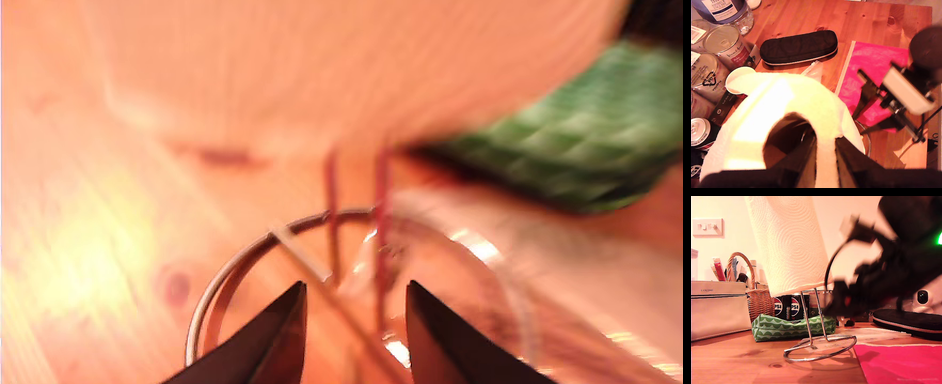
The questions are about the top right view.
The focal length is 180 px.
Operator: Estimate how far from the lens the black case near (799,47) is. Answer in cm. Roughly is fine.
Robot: 53 cm.
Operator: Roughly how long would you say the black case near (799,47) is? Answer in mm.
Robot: 234 mm.
